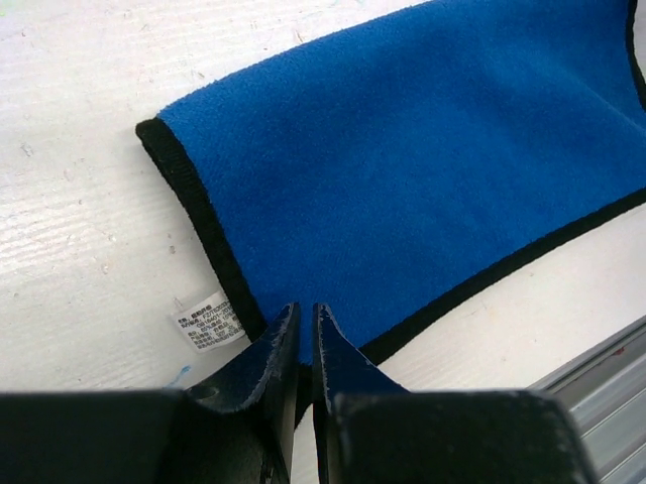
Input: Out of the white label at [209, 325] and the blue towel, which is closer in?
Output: the white label
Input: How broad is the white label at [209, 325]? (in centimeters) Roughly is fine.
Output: I'd put it at 2 cm.
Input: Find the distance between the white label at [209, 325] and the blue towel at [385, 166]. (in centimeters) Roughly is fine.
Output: The distance is about 11 cm.
